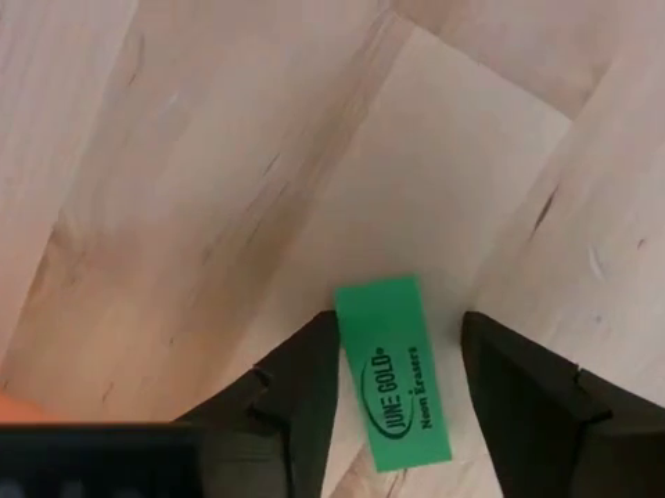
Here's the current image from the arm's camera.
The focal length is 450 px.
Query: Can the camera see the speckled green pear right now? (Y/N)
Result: N
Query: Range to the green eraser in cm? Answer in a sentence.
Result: That's 9.9 centimetres.
